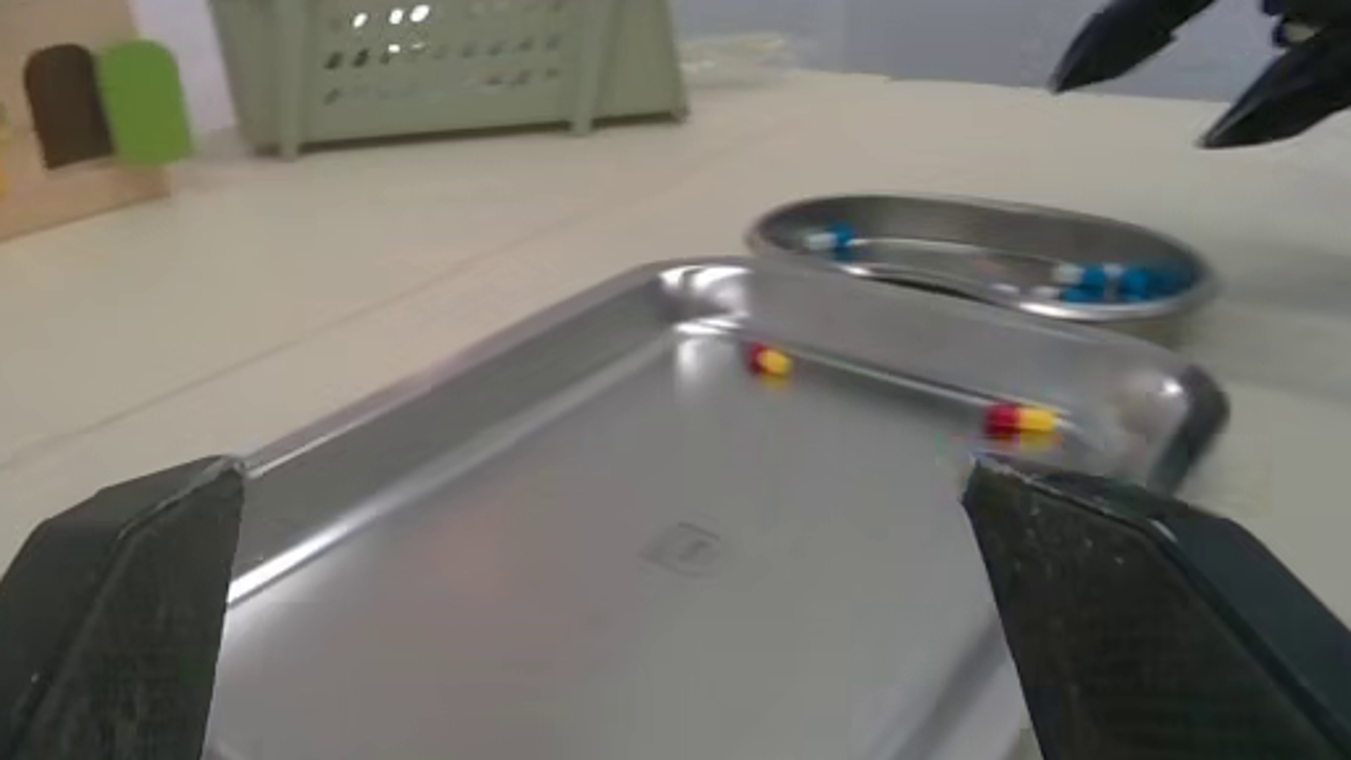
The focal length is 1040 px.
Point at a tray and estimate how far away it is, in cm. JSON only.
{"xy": [997, 253], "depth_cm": 44.1}
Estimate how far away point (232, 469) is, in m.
0.097
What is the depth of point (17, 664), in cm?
6.1
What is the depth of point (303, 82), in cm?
67.5
